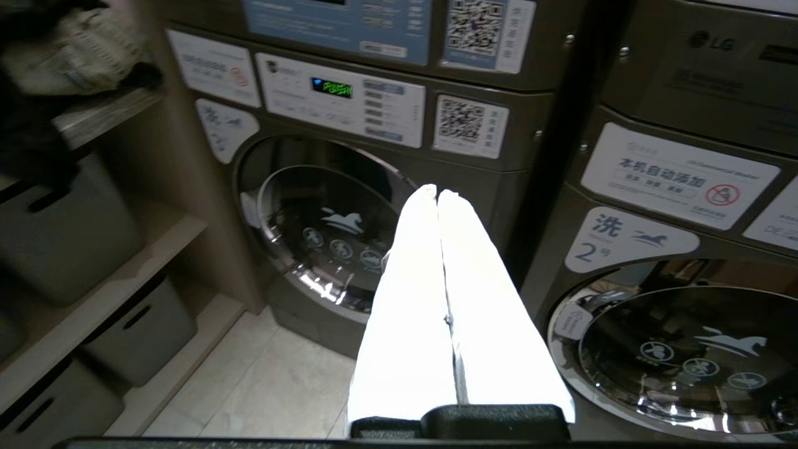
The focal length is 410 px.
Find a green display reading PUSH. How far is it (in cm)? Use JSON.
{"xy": [339, 89], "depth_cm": 61.0}
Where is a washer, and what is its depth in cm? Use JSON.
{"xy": [661, 292], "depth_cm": 66.1}
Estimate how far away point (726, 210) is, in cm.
51.8
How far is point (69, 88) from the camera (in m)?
0.67
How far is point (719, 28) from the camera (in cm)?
39.8
